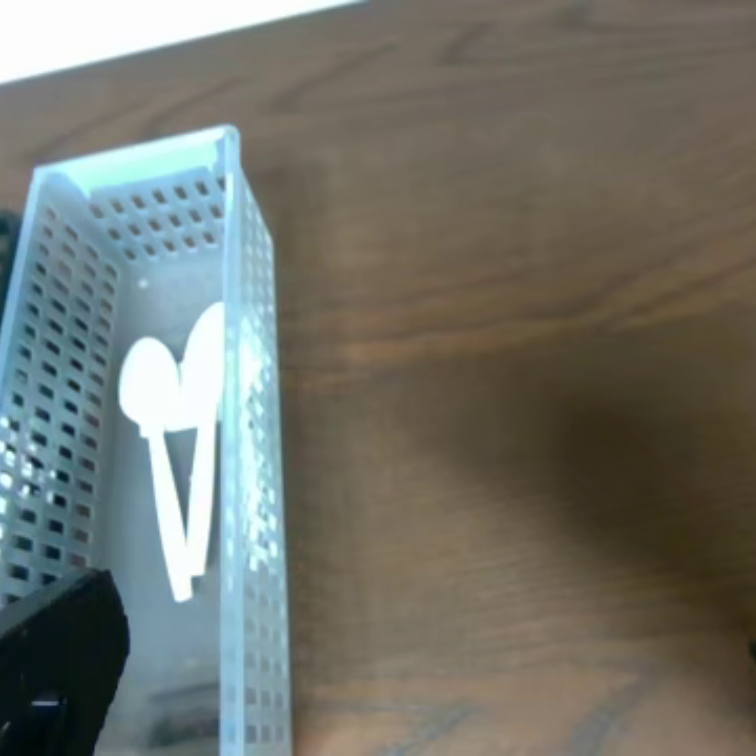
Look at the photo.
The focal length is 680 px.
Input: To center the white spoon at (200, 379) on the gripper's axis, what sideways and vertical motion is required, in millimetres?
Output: Left: 140 mm, then down: 101 mm
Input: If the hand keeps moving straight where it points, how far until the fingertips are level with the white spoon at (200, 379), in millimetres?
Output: 298 mm
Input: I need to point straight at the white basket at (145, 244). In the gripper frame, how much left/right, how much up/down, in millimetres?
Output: Left: 185 mm, then down: 34 mm
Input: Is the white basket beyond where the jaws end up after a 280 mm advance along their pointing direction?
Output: Yep
